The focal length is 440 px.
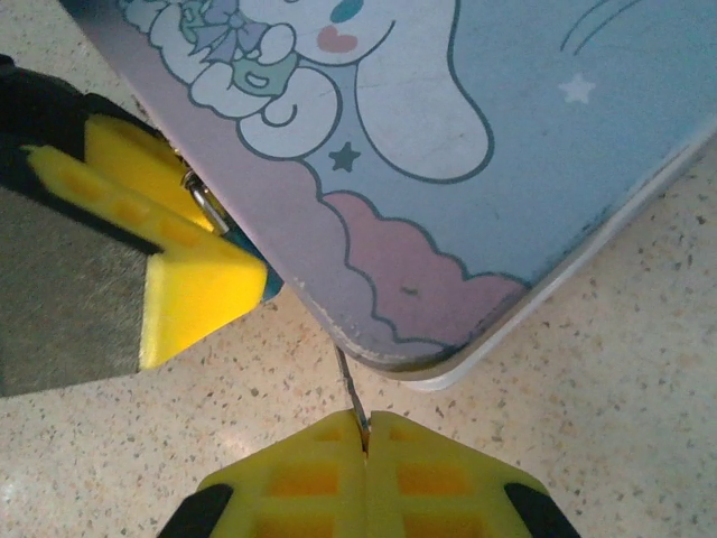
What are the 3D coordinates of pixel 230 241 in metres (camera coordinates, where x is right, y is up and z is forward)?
(-0.037, 0.009, 0.125)

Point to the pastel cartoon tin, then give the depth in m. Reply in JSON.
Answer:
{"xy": [471, 168], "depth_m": 0.077}

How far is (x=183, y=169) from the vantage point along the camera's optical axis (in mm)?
145

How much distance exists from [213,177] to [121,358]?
0.054 metres

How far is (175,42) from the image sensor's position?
0.336ft

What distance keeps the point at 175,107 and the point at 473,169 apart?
6.7cm

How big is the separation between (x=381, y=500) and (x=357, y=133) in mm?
64

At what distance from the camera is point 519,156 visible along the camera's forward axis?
0.076 m

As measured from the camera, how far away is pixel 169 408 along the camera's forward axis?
199mm

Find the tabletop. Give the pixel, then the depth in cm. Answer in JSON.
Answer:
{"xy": [627, 336], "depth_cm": 14.0}

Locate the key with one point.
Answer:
[352, 393]

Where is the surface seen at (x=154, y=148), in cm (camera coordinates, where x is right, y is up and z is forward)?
(-6.8, 4.1, 14.3)

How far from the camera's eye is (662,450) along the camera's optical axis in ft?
0.432

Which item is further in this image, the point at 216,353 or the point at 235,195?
the point at 216,353

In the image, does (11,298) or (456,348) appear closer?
(456,348)

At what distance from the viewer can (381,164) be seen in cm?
8.2

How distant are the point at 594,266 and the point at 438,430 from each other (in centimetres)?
7.8

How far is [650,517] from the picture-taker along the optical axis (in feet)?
0.425

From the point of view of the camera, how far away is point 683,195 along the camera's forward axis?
0.142 m

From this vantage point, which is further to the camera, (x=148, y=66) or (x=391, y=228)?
(x=148, y=66)
